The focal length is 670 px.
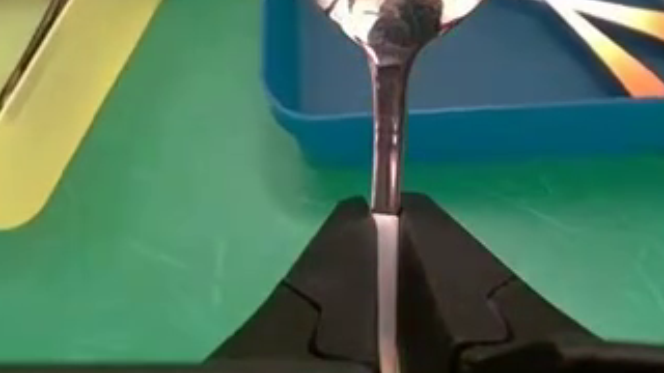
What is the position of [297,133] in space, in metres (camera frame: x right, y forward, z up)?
(-0.013, 0.242, 0.019)

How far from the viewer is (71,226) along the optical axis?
29.0 centimetres

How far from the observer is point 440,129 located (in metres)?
0.247

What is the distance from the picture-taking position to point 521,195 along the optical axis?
293 millimetres

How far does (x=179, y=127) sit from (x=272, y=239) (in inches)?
2.72

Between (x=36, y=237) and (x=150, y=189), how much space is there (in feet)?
0.174

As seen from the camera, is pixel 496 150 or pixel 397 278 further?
pixel 496 150

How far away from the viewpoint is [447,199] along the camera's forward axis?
0.293m

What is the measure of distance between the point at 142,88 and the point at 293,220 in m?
0.098

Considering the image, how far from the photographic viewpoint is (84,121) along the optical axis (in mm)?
295

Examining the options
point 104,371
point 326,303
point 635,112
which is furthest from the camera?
point 635,112

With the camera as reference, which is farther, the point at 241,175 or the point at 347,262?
the point at 241,175

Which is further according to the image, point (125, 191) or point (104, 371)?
point (125, 191)

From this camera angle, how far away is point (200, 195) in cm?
29.5

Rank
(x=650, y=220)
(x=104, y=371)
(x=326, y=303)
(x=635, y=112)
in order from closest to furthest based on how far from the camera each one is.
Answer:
(x=104, y=371)
(x=326, y=303)
(x=635, y=112)
(x=650, y=220)

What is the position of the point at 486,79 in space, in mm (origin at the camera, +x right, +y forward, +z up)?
(70, 305, 49)

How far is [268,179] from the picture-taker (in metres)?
0.296

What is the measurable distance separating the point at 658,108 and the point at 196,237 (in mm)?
186

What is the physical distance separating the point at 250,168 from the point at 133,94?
6.8 cm

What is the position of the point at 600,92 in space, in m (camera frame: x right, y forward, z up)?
(0.119, 0.300, 0.042)

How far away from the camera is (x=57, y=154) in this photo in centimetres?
28.3

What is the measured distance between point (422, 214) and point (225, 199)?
20.5cm

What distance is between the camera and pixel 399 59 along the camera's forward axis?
104 millimetres
